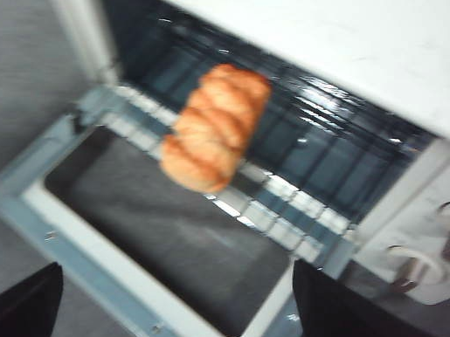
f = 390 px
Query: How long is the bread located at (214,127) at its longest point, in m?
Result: 0.100 m.
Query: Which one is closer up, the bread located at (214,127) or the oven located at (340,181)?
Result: The bread.
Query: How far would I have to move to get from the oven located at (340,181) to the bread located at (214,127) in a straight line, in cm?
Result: 15.7 cm.
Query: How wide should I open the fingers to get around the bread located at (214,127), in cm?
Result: 5.3 cm.
